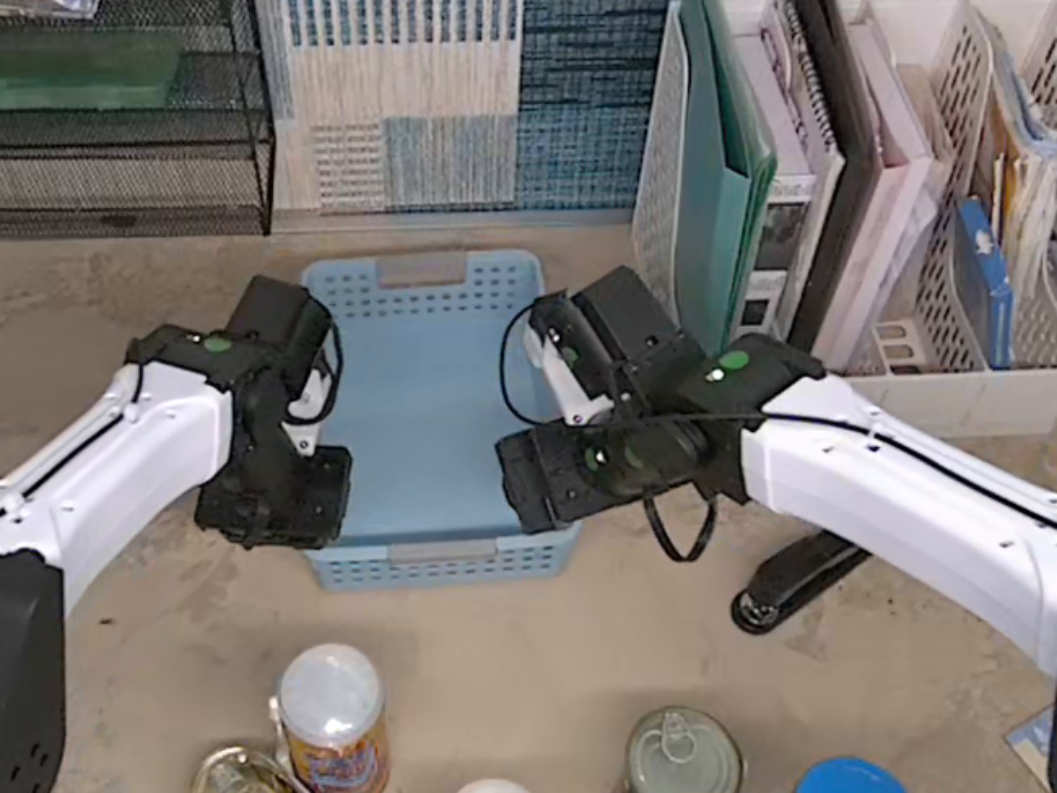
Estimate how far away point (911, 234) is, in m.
0.947
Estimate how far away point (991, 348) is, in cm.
98.7
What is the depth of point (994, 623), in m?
0.532
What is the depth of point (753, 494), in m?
0.635
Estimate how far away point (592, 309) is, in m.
0.699
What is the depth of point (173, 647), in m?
0.955
